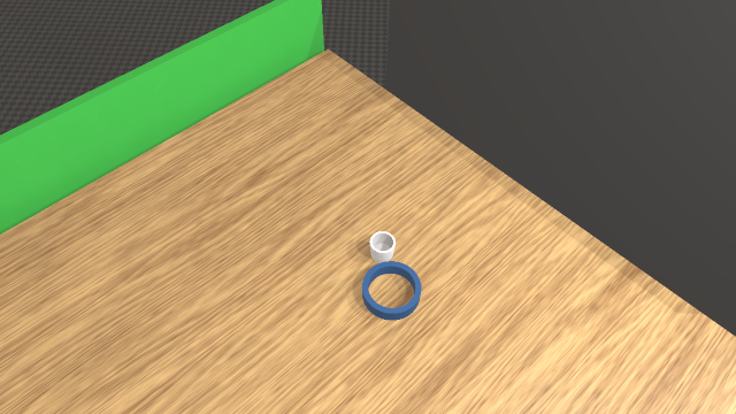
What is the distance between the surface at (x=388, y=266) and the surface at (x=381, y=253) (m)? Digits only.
0.024
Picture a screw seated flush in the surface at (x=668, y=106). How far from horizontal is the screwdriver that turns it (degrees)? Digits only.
0
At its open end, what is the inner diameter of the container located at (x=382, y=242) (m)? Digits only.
0.036
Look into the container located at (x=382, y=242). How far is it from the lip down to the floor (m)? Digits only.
0.029
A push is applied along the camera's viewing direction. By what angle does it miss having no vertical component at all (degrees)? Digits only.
53
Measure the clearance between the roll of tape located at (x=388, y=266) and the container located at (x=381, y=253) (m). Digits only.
0.010
